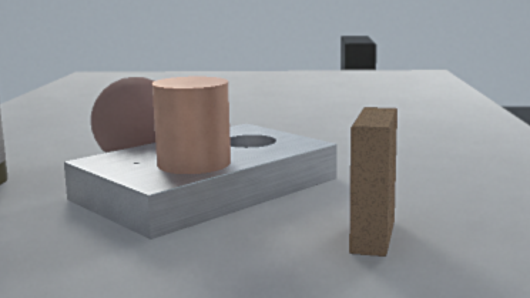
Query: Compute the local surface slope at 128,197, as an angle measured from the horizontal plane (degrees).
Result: 89 degrees
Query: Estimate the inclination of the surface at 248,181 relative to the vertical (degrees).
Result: 0 degrees
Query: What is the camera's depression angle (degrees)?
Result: 15 degrees
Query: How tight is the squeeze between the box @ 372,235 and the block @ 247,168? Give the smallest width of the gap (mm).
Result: 65 millimetres
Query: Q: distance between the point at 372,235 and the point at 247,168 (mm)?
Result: 103 millimetres
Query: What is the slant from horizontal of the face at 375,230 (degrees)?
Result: 90 degrees
